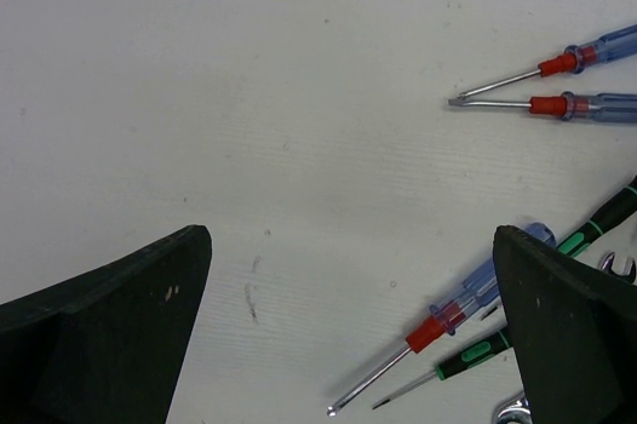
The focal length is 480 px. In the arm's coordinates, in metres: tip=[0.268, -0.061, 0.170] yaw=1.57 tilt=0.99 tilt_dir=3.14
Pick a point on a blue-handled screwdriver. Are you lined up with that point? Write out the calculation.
Blue-handled screwdriver: pixel (625, 43)
Going straight down, the gripper lands at: (358, 233)
Offset right in the image ≈ 0.182 m
Offset up in the image ≈ 0.129 m
Image right, in the arm's axes = (cos(yaw), sin(yaw)) = (cos(1.57), sin(1.57)) = (0.001, 1.000)
Image up, in the arm's axes = (-sin(yaw), cos(yaw)) = (-1.000, 0.001)
Move = offset right · image right + offset up · image up = 0.182 · (0.001, 1.000) + 0.129 · (-1.000, 0.001) = (-0.129, 0.182) m
Target = tip + move = (0.268, -0.061) + (-0.129, 0.182) = (0.139, 0.121) m
Distance to move = √((-0.129)² + 0.182²) = 0.223 m
Lined up (within 0.02 m)? 0.223 ≥ 0.02, so no
